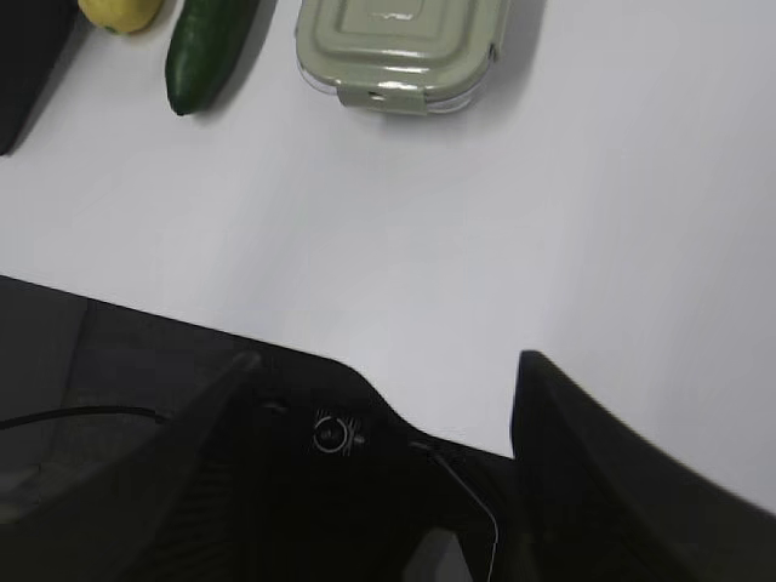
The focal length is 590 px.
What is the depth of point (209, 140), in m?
0.369
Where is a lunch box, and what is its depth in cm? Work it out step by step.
Location: (395, 49)
Endpoints: (297, 58), (496, 58)
Span in pixels = 496 − 297 = 199 px
True span ≈ 9.9 cm
Depth = focal length × true span ÷ span in pixels = 590 × 9.9 ÷ 199 = 29.4 cm
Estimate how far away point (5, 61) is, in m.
0.367
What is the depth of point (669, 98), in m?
0.314
